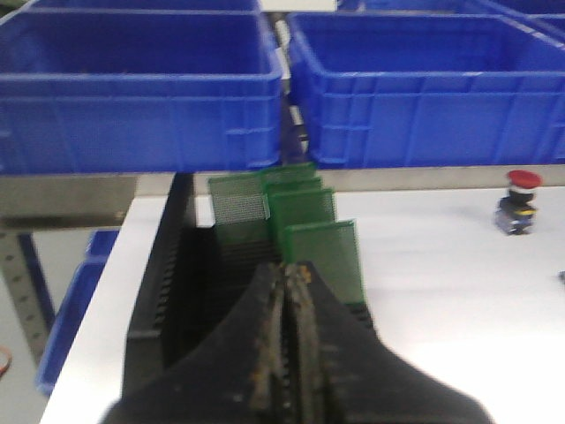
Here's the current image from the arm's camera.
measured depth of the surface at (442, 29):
845 millimetres
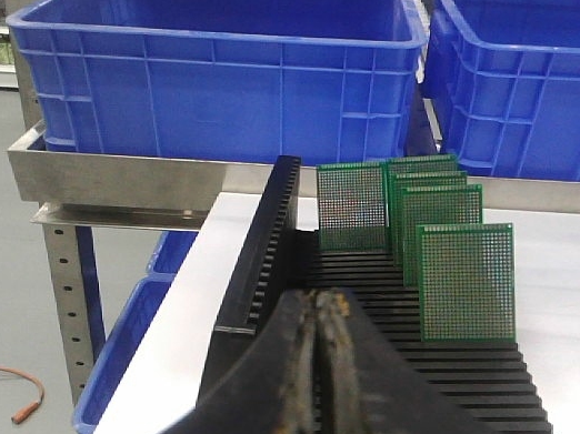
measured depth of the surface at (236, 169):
614 millimetres
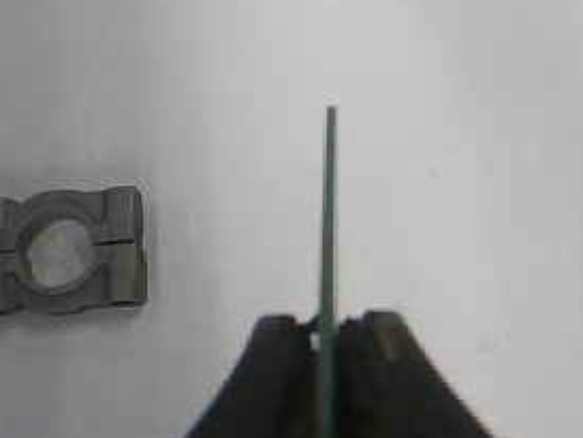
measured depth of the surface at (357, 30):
362 millimetres
